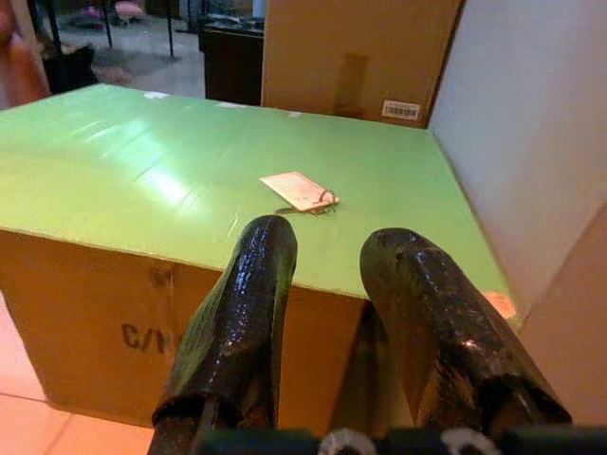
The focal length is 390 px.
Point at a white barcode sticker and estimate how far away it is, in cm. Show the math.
Position in the image: (402, 111)
Endpoints: (382, 107), (420, 113)
Size in pixels = √((420 − 382)² + (113 − 107)²) = 38 px
True size ≈ 7.3 cm
Distance from the camera = focal length × true size / size in pixels = 390 × 7.3 / 38 = 74.9 cm
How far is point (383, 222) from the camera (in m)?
0.39
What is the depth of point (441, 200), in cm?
44.8
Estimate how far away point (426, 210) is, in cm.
42.2
